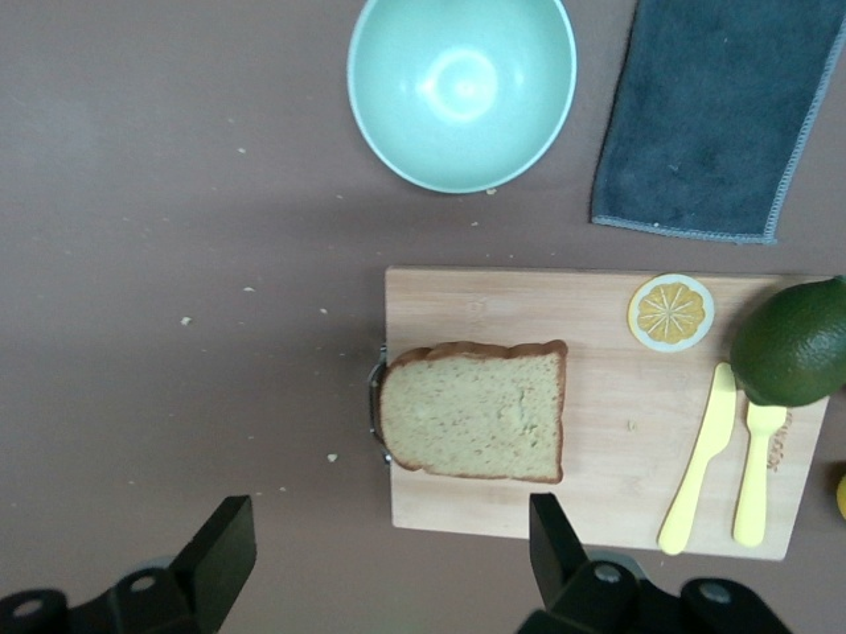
Prompt: Give the straight-line distance between the slice at [476, 408] and the tool tip. In cm, please.
Response: 23.4 cm

